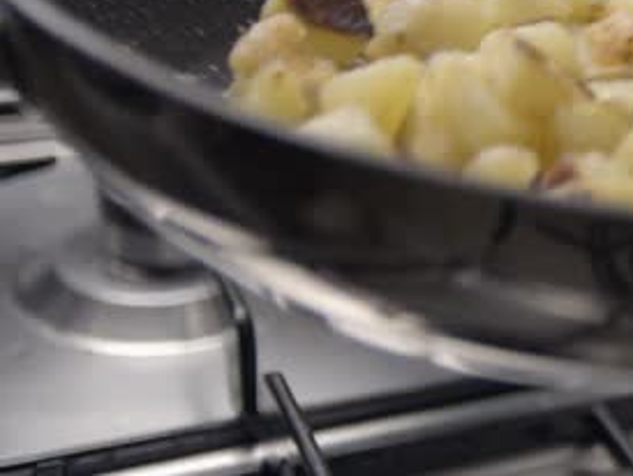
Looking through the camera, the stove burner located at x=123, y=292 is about 66.2cm away.
